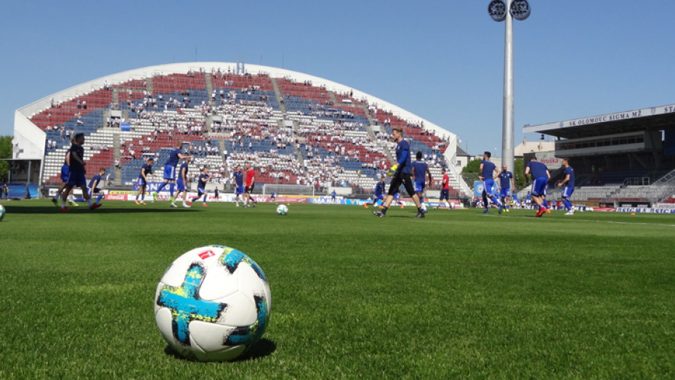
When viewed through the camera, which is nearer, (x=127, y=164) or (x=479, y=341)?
(x=479, y=341)

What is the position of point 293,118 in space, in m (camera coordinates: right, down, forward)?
(-4.60, -7.51, 60.26)

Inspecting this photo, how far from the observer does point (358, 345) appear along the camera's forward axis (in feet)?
9.85

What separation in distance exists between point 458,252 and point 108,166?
44.9m

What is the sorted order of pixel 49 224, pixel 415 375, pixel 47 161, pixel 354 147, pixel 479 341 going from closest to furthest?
pixel 415 375
pixel 479 341
pixel 49 224
pixel 47 161
pixel 354 147

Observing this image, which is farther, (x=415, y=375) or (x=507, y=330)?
(x=507, y=330)

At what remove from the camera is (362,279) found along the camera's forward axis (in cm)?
518

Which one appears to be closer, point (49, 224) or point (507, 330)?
point (507, 330)

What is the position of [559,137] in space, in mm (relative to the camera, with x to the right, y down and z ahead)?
(24618, -5795, 63499)

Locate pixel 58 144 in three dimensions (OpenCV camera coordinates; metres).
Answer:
(-24.04, -3.95, 49.16)

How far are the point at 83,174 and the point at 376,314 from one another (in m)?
14.3

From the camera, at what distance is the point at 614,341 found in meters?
3.15

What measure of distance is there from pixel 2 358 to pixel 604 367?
112 inches

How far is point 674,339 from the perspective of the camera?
10.6 ft

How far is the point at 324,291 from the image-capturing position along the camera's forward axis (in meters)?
4.51

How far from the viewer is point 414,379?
8.11 feet

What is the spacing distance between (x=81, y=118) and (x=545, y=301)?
183 feet

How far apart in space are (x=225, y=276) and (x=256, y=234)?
7.21 meters

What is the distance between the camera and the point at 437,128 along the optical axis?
6504 cm

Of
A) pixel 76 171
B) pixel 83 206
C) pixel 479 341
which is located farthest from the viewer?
pixel 83 206

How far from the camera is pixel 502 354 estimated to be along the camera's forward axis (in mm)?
2861

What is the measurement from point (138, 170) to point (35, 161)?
7.86m

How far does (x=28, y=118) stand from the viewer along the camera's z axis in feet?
171
